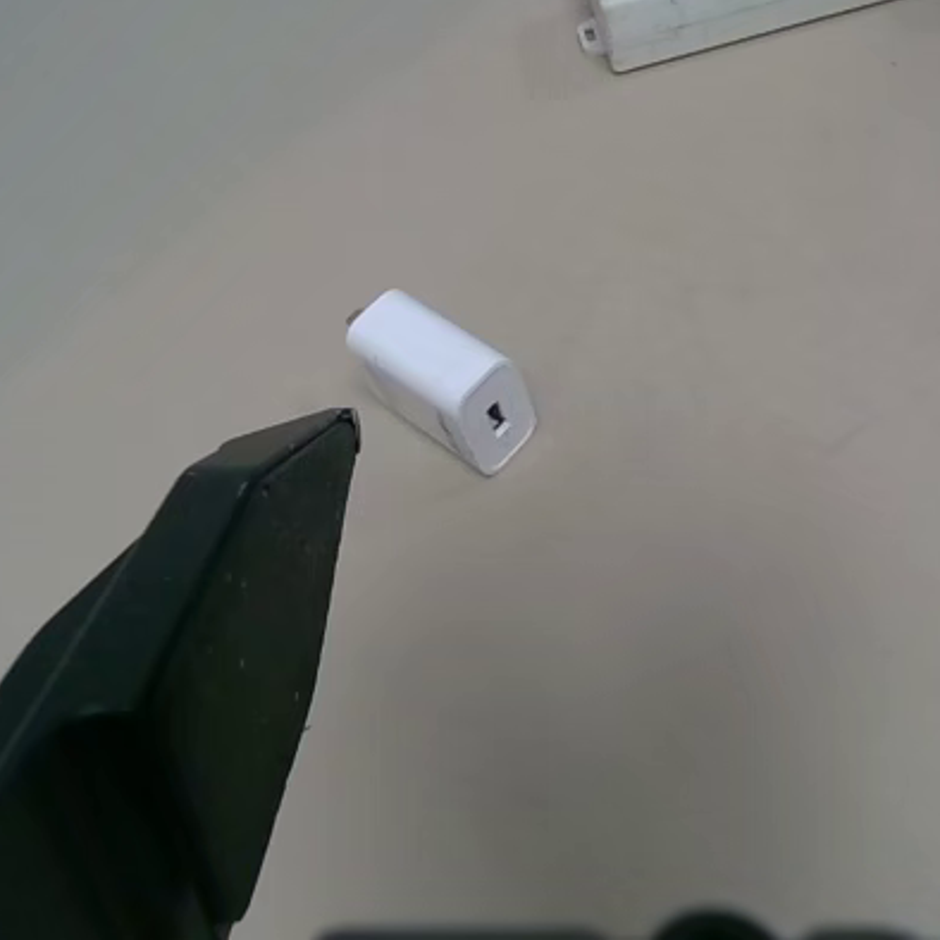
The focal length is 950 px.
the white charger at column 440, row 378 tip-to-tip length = 6 cm.
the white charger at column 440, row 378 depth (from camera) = 24 cm.
